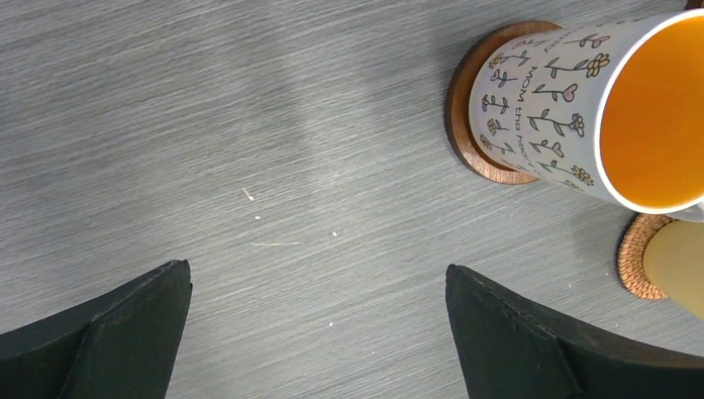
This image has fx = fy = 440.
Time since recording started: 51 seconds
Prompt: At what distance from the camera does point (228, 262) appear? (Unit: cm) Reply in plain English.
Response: Around 30.0 centimeters.

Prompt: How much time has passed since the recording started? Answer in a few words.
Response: 51 seconds

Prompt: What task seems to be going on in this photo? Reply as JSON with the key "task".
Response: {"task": "handling cups and coasters on a table with a gripper"}

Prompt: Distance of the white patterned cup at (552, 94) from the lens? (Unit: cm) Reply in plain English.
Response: About 21.6 centimeters.

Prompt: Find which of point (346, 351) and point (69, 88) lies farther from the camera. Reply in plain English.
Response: The farther one is point (346, 351).

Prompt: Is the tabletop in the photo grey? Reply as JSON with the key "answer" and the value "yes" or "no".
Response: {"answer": "yes"}

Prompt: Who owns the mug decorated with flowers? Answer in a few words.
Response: Can't tell from the photo.

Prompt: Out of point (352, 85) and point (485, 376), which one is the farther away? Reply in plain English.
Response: Point (352, 85) is further.

